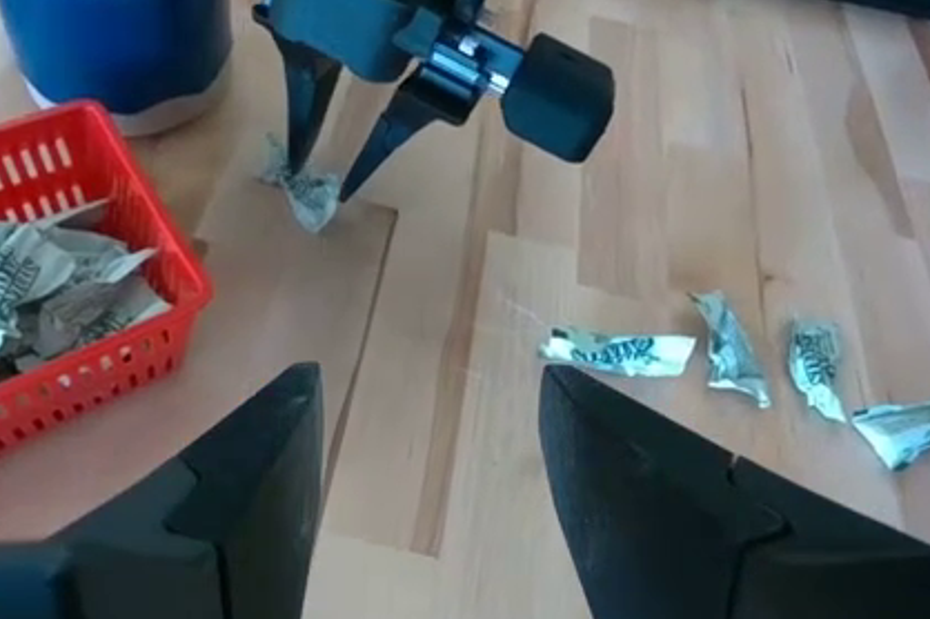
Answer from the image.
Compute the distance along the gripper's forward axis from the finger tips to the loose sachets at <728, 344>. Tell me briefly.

184 mm more.

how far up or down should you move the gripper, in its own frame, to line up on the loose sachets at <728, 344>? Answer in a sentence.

It's 80 mm down in the gripper's frame.

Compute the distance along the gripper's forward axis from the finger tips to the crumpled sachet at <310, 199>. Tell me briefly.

229 mm more.

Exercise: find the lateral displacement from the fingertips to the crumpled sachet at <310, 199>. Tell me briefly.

38 mm to the left, approximately.

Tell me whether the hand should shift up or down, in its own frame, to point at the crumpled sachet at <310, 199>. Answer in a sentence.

Shift down.

